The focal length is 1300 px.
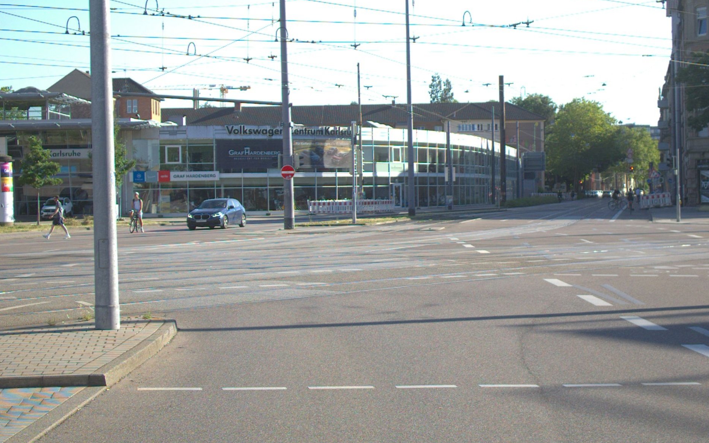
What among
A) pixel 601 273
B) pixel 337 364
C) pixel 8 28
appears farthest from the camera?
pixel 8 28

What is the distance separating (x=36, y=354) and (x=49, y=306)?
263 inches

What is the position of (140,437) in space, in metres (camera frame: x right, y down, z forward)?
(-1.37, 1.38, 8.30)

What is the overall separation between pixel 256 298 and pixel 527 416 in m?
10.2

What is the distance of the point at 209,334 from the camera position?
47.8ft

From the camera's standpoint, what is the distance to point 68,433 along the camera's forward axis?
8.38 m

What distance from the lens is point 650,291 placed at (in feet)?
67.2

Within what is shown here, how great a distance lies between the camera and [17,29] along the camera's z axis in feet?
95.1

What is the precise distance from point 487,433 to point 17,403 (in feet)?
11.5

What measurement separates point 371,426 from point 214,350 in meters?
4.46

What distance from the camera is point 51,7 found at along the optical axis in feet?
84.2

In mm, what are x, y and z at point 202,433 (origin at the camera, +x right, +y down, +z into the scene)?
(-987, 1368, 8421)

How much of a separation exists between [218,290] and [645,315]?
709 centimetres

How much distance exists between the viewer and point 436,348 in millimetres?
13320

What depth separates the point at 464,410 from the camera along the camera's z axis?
950 centimetres

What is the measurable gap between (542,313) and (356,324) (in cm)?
287

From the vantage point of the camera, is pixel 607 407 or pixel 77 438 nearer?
pixel 77 438

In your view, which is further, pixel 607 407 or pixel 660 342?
pixel 660 342

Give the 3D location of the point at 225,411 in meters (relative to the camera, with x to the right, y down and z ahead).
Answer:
(-0.94, 1.37, 9.45)

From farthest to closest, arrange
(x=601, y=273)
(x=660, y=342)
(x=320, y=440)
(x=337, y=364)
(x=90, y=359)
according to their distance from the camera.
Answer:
(x=601, y=273), (x=660, y=342), (x=337, y=364), (x=90, y=359), (x=320, y=440)

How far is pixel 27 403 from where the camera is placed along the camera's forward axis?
377 inches

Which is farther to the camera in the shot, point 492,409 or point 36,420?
point 492,409

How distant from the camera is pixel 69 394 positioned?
9928 mm
